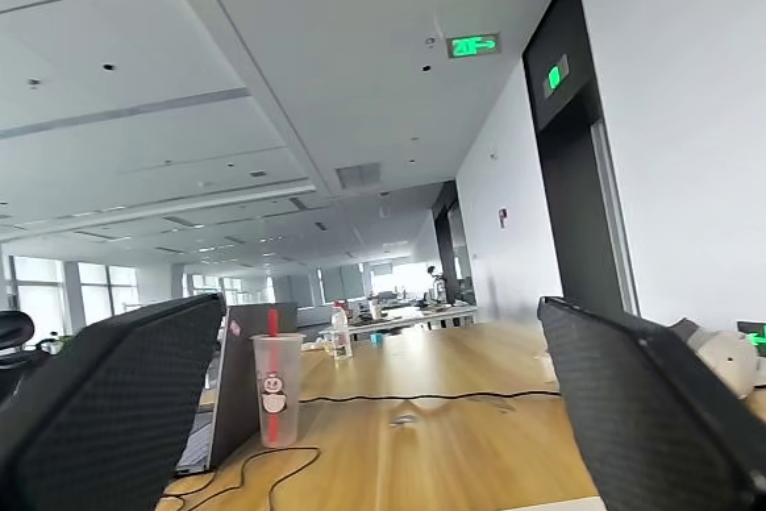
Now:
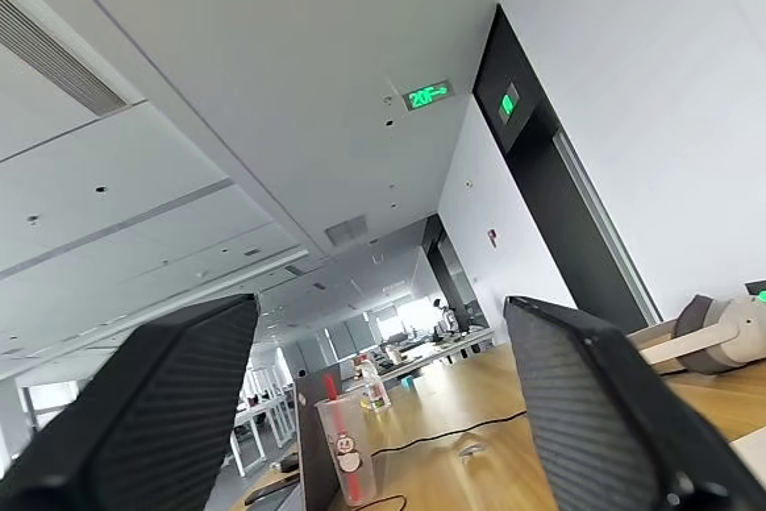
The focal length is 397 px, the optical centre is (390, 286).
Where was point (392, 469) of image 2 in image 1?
[322, 419]
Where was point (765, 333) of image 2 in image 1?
[744, 376]
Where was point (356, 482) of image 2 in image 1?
[276, 424]
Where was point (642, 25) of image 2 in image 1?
[718, 20]
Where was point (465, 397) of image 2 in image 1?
[422, 366]
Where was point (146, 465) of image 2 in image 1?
on the gripper
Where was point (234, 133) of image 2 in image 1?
[259, 38]
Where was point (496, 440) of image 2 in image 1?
[432, 416]
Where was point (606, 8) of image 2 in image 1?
out of view
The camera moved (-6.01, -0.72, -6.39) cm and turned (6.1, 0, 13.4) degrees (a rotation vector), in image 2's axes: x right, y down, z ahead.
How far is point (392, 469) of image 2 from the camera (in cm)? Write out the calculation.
Match in image 1: (322, 419)
Lens distortion: small
Corrected for the turn = (322, 419) rotated by (-6.1, 0, -13.4) degrees = (358, 481)
Disparity in x = 358 - 392 = -34 px
Pixels from centre = 358 - 390 = -32 px
Depth = (focal length * move right - pixels from centre * move ahead) / disparity = (397 * (-6.01) - (-32) * (-6.39)) / (-34) = (-2385.97 - 204.48) / (-34) = -2590.45 / (-34) = 76.2 cm
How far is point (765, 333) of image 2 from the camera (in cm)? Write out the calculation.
Match in image 1: (744, 376)
Lens distortion: small
Corrected for the turn = (744, 376) rotated by (-6.1, 0, -13.4) degrees = (767, 334)
Disparity in x = 767 - 765 = 2 px, too small to triangulate
Depth by eye: about 55.5 cm
